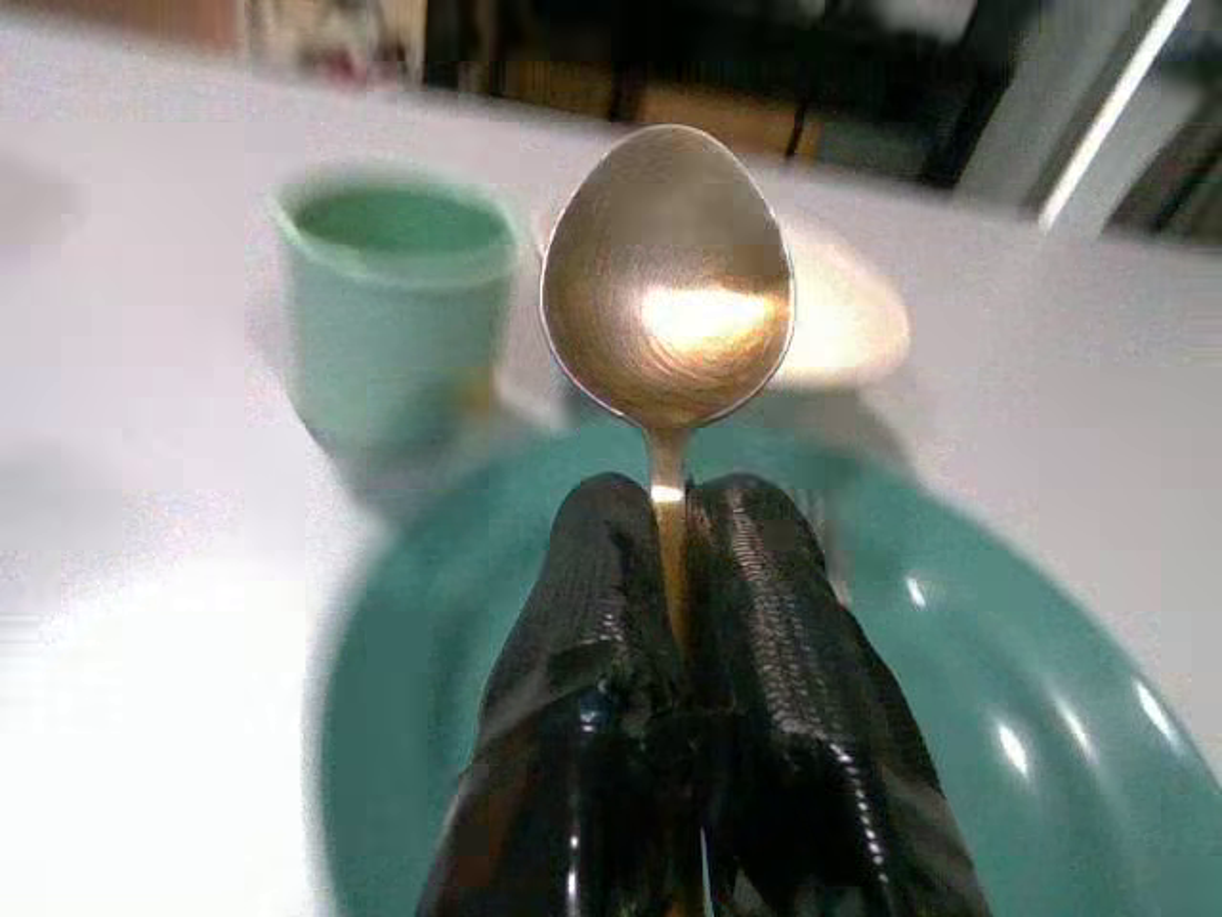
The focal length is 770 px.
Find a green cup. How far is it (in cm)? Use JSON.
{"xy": [367, 371], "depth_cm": 25.2}
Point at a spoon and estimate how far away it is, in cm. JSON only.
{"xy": [669, 276], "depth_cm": 12.5}
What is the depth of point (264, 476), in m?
0.26
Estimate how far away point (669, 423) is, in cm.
11.7
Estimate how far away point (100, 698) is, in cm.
19.1
